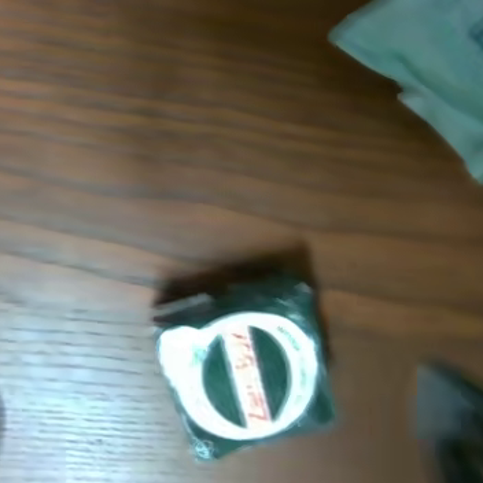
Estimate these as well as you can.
[INFO] estimated width of the packet located at (242, 361): 6.2 cm
